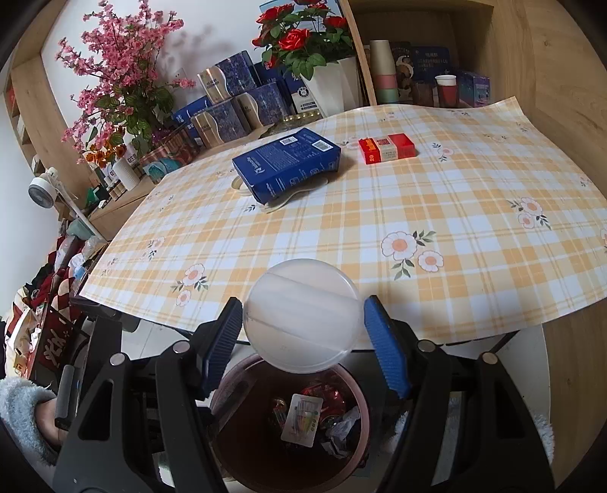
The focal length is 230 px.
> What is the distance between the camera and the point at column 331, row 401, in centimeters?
39.1 cm
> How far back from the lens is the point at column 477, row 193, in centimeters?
24.3 cm
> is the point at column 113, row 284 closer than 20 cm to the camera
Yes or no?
No
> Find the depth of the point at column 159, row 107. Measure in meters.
0.894 m
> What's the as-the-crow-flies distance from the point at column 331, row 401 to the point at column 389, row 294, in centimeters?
33.3 cm
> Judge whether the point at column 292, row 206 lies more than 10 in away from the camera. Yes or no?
Yes
